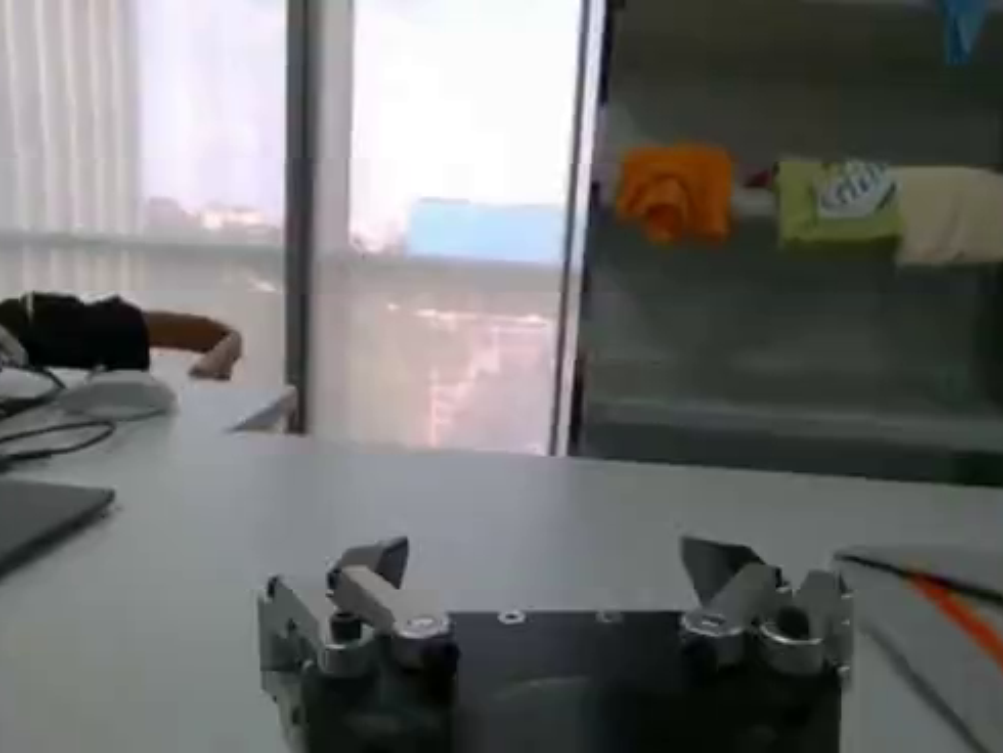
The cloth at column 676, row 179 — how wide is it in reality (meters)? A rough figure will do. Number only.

0.18

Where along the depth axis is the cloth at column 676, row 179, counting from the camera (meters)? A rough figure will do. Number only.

1.08

